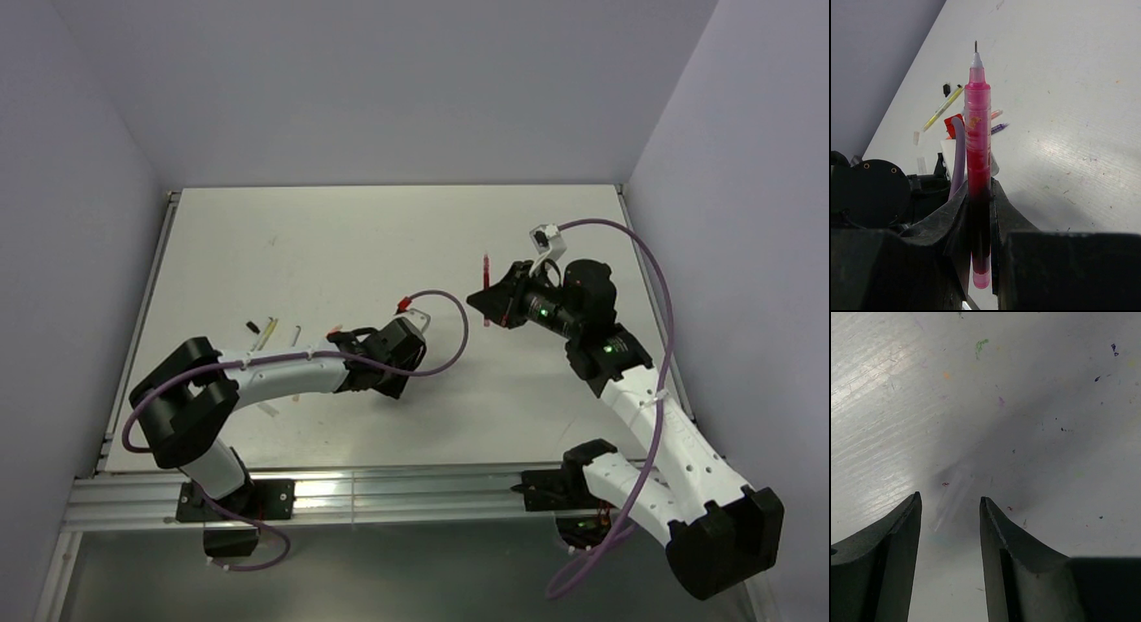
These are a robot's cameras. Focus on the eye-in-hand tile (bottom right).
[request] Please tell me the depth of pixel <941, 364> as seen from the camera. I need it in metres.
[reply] Approx. 0.15 m.
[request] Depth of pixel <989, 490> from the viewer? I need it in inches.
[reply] Approx. 7 in.
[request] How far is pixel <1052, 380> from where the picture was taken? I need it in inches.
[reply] Approx. 6 in.
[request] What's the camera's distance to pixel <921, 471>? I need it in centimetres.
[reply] Approx. 16 cm.
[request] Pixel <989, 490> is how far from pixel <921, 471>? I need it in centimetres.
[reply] Approx. 4 cm.
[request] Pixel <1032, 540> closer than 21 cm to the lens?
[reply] Yes.
